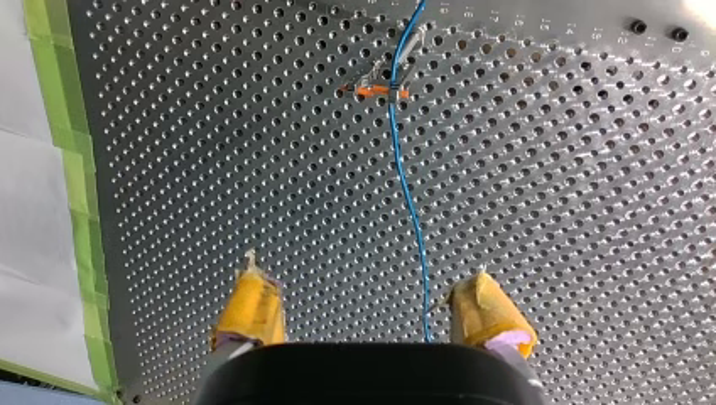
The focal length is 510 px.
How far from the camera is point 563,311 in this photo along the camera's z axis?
0.529m

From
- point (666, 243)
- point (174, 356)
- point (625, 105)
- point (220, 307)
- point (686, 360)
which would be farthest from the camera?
point (174, 356)

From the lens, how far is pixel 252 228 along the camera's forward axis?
1.867ft

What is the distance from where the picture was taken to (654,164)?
43.4 centimetres

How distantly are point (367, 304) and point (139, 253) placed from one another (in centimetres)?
28.9

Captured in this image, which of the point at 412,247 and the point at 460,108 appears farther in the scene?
the point at 412,247

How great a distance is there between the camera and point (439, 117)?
0.457 meters

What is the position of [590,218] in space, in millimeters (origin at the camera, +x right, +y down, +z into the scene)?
(213, 2, 473)

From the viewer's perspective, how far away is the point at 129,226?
61.0 cm

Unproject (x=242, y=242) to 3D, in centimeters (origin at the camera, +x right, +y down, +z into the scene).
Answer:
(-13.5, 2.9, 58.2)

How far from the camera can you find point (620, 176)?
17.56 inches

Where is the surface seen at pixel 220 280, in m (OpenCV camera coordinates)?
(-0.170, 0.078, 0.621)

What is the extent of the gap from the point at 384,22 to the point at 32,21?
1.159 ft

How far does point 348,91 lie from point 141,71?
21.2 centimetres

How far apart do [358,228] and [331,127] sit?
0.371ft

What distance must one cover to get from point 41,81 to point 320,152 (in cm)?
30.7

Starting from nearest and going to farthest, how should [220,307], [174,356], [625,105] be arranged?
[625,105], [220,307], [174,356]

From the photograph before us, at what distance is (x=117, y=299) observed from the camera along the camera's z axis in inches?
26.82

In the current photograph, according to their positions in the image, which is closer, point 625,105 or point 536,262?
point 625,105

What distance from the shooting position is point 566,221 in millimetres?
478

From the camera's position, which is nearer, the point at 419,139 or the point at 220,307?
the point at 419,139

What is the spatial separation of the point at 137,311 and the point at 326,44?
1.485 ft

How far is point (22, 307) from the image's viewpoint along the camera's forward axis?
750mm
